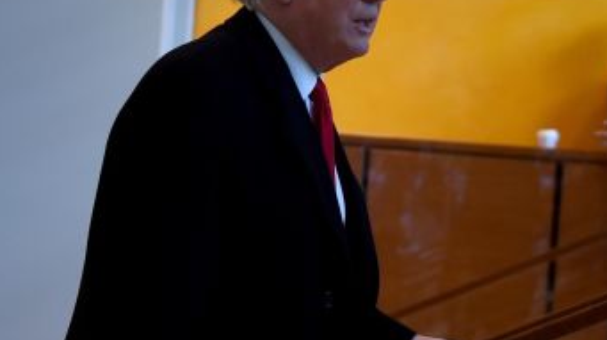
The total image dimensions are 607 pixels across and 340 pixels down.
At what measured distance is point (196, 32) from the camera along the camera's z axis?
19.7 ft

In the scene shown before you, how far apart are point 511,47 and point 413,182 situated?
2.44ft

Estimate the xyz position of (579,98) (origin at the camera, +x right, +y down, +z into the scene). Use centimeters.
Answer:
(90, -23, 536)

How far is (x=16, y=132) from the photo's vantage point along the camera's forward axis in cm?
609

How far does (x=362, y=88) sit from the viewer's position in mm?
5387

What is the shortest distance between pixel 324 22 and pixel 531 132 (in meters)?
3.45

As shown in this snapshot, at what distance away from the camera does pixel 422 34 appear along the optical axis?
17.8 ft

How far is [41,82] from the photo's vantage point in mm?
6081

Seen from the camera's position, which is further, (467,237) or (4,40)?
(4,40)

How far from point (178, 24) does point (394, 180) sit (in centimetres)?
144

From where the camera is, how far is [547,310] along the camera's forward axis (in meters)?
4.66

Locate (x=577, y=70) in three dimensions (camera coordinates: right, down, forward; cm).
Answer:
(90, -33, 539)

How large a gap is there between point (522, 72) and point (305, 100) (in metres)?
3.51

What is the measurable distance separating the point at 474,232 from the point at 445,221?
9cm

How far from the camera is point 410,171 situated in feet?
16.3

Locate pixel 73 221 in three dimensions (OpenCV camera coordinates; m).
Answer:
(-0.88, 0.20, 6.07)

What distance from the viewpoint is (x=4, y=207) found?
6.10 meters

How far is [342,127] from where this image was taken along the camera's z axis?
17.6ft

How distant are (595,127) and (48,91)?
207cm
